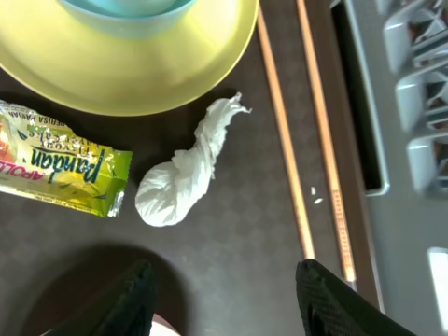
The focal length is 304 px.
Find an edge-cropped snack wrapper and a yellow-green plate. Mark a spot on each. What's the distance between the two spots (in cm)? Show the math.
Edge-cropped snack wrapper: at (25, 153), depth ≈ 18.2 cm
Yellow-green plate: at (109, 64), depth ≈ 20.1 cm
Offset in the image plane ≈ 7.4 cm
Depth offset = 20.1 - 18.2 = 1.9 cm
Straight-line distance = √(offset in the image plane² + depth offset²) = √(7.4² + 1.9²) = 7.6 cm
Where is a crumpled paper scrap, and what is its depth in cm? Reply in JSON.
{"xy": [179, 177], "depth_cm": 19.0}
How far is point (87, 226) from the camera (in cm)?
19.5
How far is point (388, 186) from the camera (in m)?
0.216
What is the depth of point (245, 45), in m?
0.210
